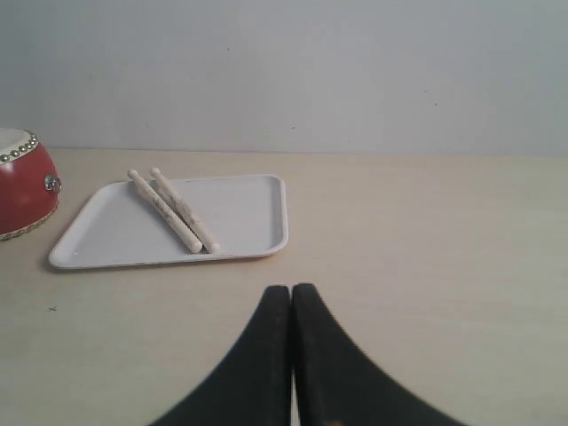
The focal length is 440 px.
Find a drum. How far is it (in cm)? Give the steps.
Pixel: (30, 184)
Opposite edges: (30, 132), (30, 230)
Apparent size = 230 - 132 = 98 px
Real size ≈ 11.8 cm
Distance from the camera = focal length × real size / apparent size = 440 × 11.8 / 98 = 53.0 cm
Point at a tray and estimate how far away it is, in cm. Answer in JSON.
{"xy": [117, 231], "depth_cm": 53.3}
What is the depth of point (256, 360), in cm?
7.9
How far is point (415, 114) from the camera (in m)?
0.646
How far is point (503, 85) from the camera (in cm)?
60.2
